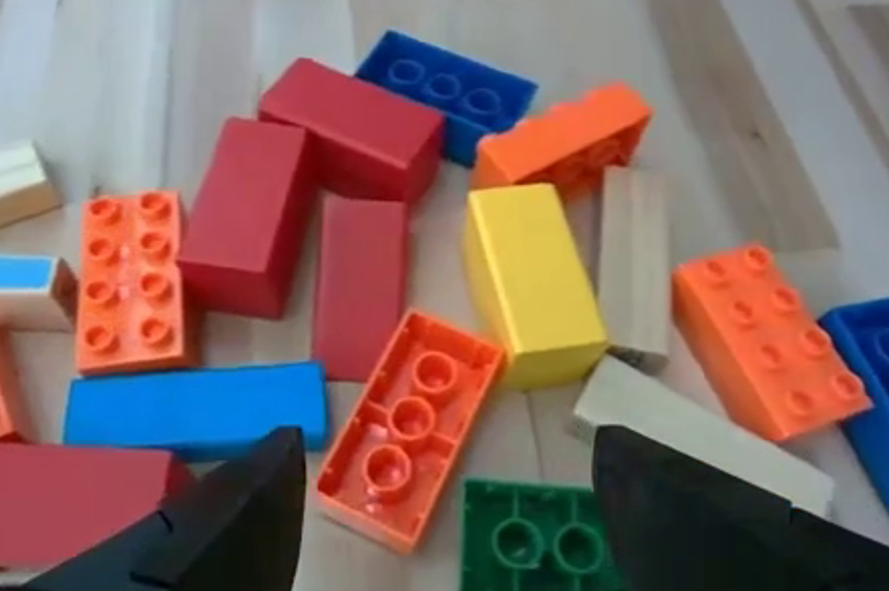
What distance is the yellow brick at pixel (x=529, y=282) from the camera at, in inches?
7.8 inches
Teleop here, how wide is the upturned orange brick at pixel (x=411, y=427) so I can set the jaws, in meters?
0.032 meters
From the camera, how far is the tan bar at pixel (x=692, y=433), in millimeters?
193 millimeters
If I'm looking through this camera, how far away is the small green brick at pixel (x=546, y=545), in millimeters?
172 millimeters
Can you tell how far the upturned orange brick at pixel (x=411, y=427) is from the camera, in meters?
0.192 meters
